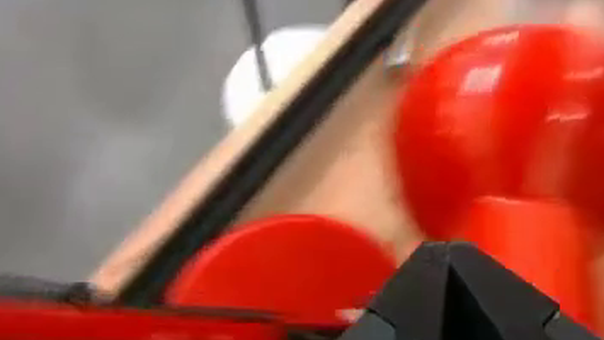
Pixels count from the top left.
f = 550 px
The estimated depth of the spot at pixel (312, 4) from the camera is 1.55 m.
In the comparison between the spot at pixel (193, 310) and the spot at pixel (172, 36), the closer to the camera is the spot at pixel (193, 310).
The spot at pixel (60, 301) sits 0.17 m from the camera.
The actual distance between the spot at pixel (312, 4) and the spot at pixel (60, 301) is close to 1.47 m.
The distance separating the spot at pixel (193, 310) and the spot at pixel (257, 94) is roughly 1.17 m.
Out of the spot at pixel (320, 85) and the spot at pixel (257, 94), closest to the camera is the spot at pixel (320, 85).
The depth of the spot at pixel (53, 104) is 1.46 m.
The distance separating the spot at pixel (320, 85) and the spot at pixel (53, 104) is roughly 1.24 m.
